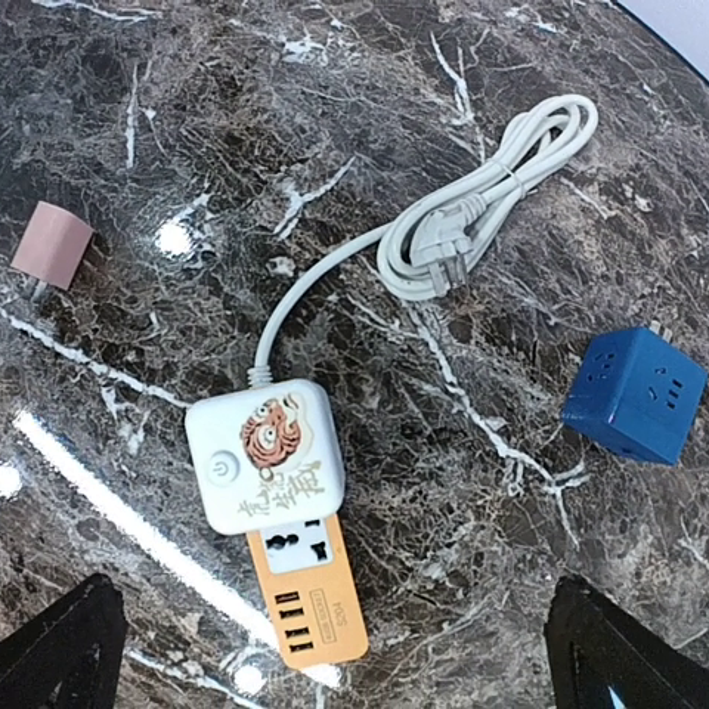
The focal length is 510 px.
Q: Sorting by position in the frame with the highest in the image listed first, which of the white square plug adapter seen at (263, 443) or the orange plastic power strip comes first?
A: the white square plug adapter
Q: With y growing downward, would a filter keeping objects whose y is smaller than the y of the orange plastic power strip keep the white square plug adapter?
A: yes
